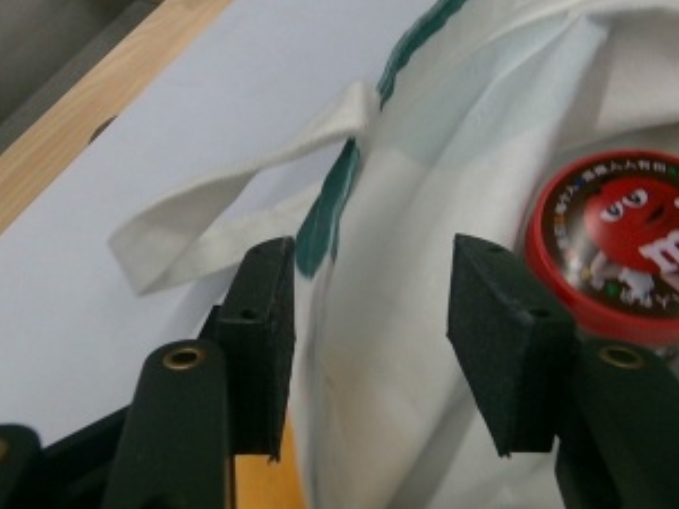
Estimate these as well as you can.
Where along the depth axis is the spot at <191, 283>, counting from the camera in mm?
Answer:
262
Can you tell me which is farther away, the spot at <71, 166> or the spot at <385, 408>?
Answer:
spot at <71, 166>
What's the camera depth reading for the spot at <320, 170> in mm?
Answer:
281
